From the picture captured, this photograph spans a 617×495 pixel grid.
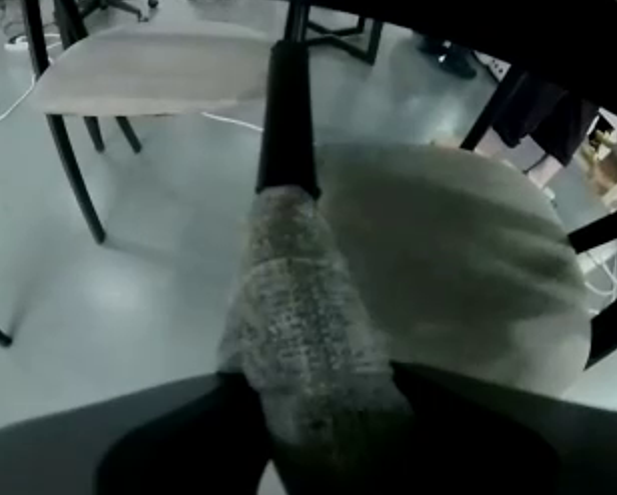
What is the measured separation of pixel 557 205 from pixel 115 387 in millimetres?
1726

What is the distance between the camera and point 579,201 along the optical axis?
1199 mm

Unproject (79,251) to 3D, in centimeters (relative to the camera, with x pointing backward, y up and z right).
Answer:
(-69.7, -2.0, -59.9)

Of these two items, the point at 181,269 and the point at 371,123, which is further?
the point at 371,123

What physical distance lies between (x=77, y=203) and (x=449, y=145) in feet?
4.533

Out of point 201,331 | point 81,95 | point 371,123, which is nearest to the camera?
point 81,95

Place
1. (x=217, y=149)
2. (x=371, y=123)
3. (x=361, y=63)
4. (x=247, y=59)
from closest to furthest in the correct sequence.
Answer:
1. (x=247, y=59)
2. (x=217, y=149)
3. (x=371, y=123)
4. (x=361, y=63)

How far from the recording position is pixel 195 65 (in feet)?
1.489

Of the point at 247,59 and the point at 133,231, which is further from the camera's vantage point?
the point at 133,231

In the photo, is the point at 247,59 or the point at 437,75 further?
the point at 437,75

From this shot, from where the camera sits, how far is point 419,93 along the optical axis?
141.3 cm

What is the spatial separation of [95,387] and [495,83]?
2636mm

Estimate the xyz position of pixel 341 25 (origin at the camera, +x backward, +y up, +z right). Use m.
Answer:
(-1.680, 1.463, 0.201)

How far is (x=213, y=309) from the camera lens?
698 millimetres

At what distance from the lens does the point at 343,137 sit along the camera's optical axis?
1.103m

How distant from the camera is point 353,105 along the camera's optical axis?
4.054ft

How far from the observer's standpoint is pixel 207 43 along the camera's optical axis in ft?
1.635

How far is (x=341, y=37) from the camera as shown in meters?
1.598

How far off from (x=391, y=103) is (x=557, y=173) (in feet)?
3.248

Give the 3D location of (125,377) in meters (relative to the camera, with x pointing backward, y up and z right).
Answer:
(-0.586, -0.285, -0.394)

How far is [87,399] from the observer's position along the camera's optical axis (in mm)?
544

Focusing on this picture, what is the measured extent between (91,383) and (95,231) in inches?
14.28

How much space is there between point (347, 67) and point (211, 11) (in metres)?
1.059
